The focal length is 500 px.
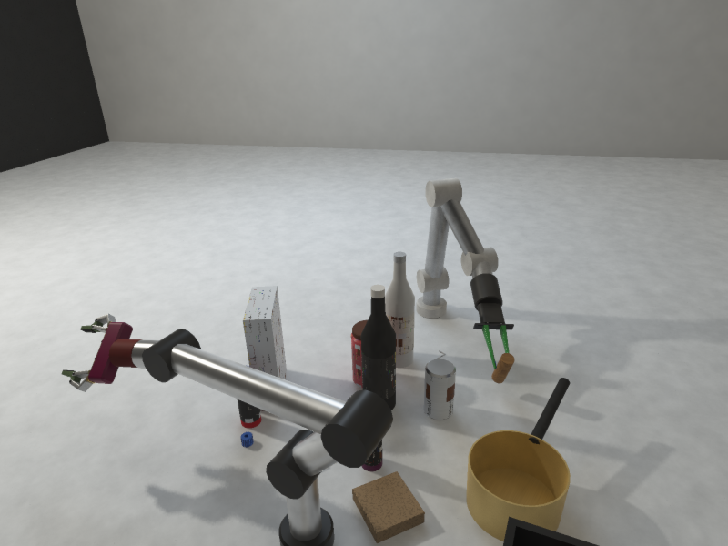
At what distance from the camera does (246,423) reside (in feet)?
3.613

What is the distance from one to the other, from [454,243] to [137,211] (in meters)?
1.567

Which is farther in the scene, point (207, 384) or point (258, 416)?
point (258, 416)

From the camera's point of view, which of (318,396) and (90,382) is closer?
(318,396)

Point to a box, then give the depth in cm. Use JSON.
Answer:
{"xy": [265, 332], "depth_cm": 106.5}

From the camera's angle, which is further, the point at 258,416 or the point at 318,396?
the point at 258,416

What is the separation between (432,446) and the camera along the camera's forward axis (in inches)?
41.15

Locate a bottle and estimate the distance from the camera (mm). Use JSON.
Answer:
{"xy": [401, 311], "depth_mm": 1218}

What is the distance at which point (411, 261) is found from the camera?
1878 millimetres

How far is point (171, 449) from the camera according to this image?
105.4cm

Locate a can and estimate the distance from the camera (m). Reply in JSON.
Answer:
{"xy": [439, 389], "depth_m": 1.073}

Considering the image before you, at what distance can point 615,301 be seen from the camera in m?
1.571

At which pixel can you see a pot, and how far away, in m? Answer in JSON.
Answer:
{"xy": [518, 476], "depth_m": 0.965}

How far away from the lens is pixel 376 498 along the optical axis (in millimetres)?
901

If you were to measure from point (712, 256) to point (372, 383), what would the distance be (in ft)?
4.931

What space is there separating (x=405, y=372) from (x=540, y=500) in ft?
1.467

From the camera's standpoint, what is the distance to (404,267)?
3.928ft

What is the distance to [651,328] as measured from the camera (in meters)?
1.426

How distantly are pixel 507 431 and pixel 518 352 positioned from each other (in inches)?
16.69

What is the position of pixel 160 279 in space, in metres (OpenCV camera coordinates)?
(-0.723, 0.024, 1.790)

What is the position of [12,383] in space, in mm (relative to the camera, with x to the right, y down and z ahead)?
(-887, 279, 1270)
